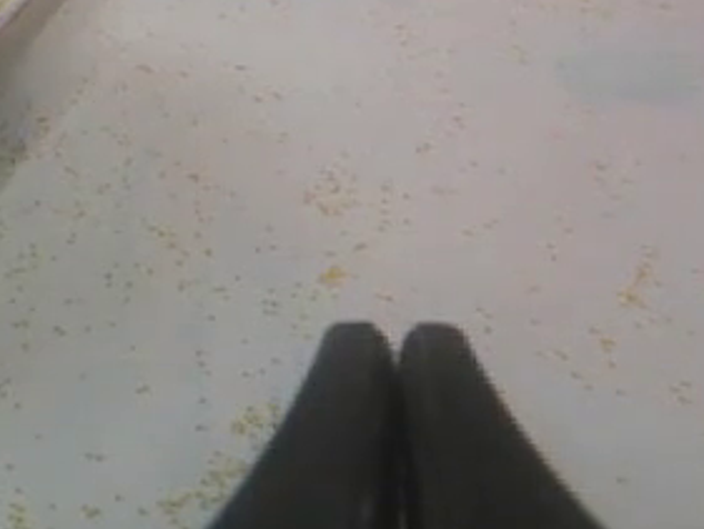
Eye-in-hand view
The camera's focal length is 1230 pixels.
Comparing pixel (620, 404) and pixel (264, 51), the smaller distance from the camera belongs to pixel (620, 404).
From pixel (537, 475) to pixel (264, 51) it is 42.7 cm.
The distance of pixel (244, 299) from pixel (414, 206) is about 6.8 cm.
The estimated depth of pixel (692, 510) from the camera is 31.6 cm.
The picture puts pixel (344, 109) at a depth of 46.4 cm.
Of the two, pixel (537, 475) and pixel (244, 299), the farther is pixel (244, 299).
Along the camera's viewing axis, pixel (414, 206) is 41.6 cm out.
